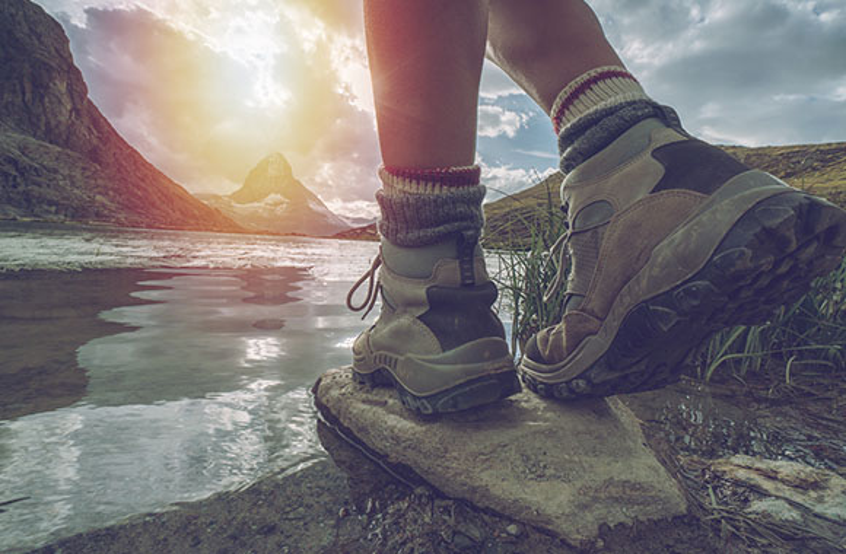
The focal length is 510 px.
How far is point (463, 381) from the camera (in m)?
0.470
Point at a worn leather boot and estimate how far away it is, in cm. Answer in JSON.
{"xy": [433, 328], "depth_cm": 50.7}
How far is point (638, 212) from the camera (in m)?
0.466
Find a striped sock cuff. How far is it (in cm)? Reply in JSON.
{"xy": [429, 204], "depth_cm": 49.6}
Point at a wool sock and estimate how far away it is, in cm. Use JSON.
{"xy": [601, 112], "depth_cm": 50.1}
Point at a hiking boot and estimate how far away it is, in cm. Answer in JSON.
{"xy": [671, 261], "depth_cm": 42.6}
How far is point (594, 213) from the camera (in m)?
0.501
